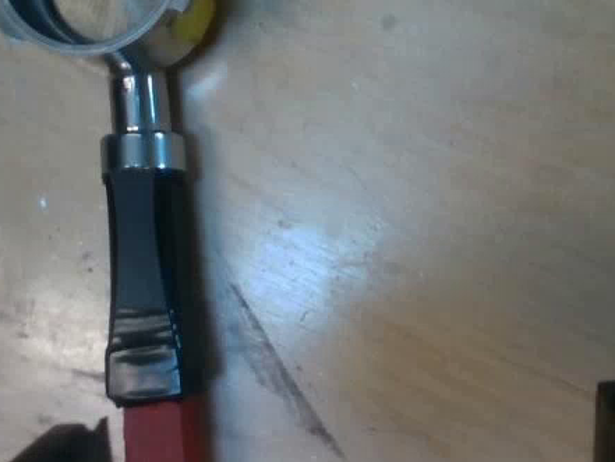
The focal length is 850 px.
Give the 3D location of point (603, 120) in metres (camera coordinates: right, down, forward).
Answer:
(0.091, -0.034, 0.264)

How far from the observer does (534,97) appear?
0.267 metres

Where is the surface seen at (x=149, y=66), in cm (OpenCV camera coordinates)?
(-4.8, -5.0, 26.4)

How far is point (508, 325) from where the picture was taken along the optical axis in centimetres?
26.7

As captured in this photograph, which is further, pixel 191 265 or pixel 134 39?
pixel 191 265

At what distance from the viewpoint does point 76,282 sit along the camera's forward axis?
0.287m

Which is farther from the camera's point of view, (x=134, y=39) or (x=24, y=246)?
(x=24, y=246)

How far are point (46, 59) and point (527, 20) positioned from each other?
15.6cm

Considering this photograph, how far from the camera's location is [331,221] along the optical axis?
0.903 feet

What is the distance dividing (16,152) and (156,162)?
0.058 m

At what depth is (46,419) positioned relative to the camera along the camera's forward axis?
0.945ft

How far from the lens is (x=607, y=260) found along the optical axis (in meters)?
0.263

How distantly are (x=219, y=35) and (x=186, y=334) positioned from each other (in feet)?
0.319

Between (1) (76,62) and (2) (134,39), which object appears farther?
(1) (76,62)

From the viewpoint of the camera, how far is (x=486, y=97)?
0.269 m

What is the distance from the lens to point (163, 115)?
0.271 meters

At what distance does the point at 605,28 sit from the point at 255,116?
0.368ft

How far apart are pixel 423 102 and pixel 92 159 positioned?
0.110 m

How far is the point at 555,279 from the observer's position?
0.265 m

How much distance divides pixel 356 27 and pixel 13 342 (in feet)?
0.507

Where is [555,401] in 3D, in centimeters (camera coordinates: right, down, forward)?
(7.8, 5.4, 26.5)
